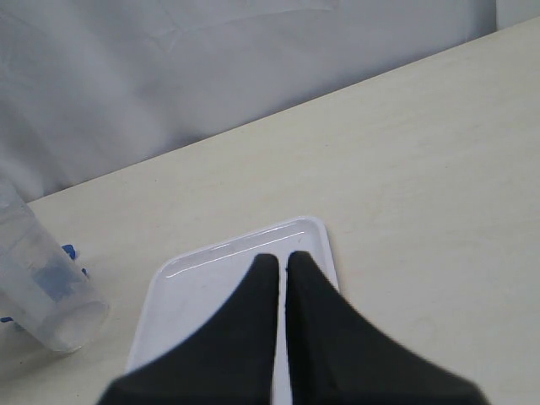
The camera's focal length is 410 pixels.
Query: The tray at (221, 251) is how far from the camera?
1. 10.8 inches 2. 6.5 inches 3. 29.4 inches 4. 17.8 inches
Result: 4.
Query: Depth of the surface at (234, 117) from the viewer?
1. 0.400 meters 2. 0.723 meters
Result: 2.
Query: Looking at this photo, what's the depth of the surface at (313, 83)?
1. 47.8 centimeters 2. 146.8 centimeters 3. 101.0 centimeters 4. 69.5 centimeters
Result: 4.
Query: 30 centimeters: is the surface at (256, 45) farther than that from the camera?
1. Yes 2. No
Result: 1.
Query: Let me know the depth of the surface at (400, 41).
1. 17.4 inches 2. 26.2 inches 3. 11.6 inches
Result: 2.
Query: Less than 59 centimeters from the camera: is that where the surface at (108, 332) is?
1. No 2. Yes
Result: 2.
